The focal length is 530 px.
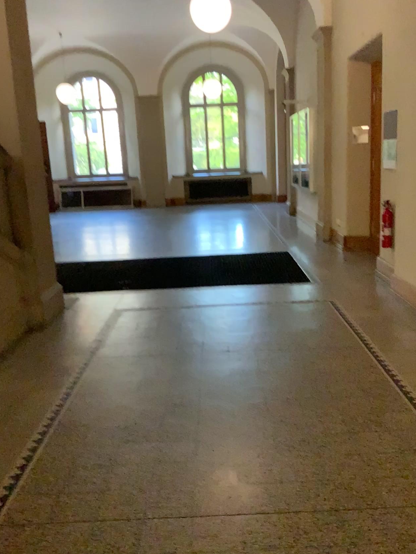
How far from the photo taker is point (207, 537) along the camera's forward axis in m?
2.09

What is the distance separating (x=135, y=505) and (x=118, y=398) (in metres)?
1.04

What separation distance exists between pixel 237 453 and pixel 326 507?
554mm

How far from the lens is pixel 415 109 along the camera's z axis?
441 centimetres

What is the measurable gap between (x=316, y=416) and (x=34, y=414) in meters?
1.63

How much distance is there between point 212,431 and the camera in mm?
2857

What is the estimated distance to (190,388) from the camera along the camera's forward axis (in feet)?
11.1

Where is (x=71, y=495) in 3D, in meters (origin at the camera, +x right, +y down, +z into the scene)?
(-0.60, 0.96, 2.38)

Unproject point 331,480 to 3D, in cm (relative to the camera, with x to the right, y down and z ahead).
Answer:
(55, 91, 238)

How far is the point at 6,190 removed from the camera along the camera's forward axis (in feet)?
14.4

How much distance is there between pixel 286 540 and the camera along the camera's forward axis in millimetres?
2056

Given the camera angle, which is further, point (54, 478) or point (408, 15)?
point (408, 15)

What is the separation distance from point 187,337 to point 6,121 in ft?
7.73

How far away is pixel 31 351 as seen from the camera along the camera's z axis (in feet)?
13.7

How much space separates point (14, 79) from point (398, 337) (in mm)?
3741

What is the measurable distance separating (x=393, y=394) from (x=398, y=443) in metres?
0.55

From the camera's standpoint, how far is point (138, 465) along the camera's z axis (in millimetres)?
2577

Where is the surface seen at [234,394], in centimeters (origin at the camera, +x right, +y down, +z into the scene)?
(17, 72, 328)

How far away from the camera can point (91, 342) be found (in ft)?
14.2
